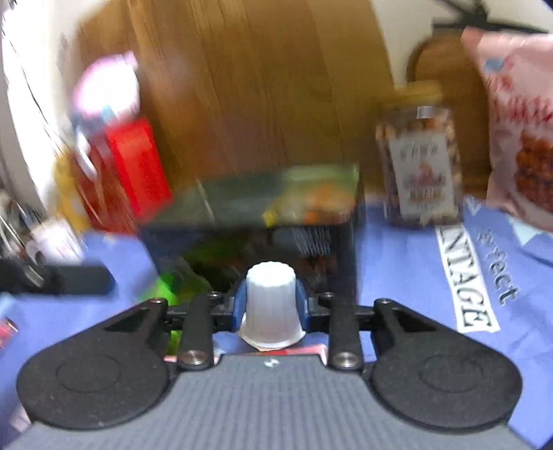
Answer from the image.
Estimate the camera's range to the surface at [268, 247]. Round it. Tell me briefly.
Answer: 17 cm or so.
Next: the surface at [418, 413] or the surface at [443, 217], which is closer to the camera? Answer in a sentence.
Answer: The nearer one is the surface at [418, 413].
What is the direct line distance between the surface at [167, 45] and the surface at [418, 413]? Round it. Tell me briefly.
Answer: Close to 50 cm.
From this vantage point, how far off is the surface at [433, 223]? Round it. Tell me briefly.
Answer: Depth: 24 cm.
In this photo, does the surface at [123, 228] lie less than 30 cm from the point the shot was taken from? (Y/N)
Answer: N
How far from the camera would you say the surface at [167, 45] is? Round it. Tell me briefly.
Answer: Roughly 34 cm from the viewpoint.
Need depth of the surface at [293, 92] from the camera. Round it. Tell me briefly.
Answer: Maybe 33 cm.
